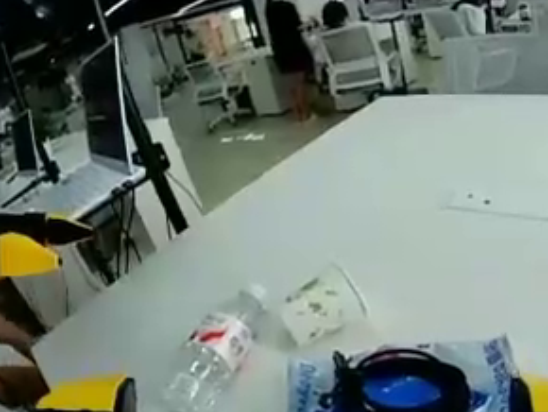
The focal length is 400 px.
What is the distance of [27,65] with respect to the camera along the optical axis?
14.534 feet

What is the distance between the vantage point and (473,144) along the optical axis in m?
0.744

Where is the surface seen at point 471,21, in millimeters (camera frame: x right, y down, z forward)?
(1353, -1301, 2331)

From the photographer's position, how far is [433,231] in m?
0.531

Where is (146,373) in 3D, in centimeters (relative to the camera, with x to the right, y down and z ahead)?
(-16.2, 20.6, 44.7)

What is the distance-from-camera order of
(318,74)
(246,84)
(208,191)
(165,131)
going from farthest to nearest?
(246,84) > (318,74) > (208,191) > (165,131)

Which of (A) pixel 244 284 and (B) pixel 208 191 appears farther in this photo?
(B) pixel 208 191

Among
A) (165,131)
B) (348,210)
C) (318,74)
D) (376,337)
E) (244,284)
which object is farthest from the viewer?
(318,74)

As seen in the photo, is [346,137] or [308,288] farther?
[346,137]

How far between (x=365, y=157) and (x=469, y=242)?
39.4 centimetres

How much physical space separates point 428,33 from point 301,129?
9.297 ft

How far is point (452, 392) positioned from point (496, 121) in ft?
2.456

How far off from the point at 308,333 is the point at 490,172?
0.447m

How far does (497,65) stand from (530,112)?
298mm

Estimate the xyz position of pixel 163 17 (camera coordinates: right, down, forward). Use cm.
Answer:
(-163.8, -267.5, 513.5)

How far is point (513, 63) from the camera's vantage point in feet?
3.262

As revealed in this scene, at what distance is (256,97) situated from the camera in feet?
15.374

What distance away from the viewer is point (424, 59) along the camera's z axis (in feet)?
16.432

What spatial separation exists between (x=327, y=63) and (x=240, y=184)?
1.208m

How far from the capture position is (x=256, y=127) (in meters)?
4.543

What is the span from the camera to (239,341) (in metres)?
0.414

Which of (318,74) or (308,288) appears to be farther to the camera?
(318,74)

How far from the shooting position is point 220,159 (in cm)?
393.3
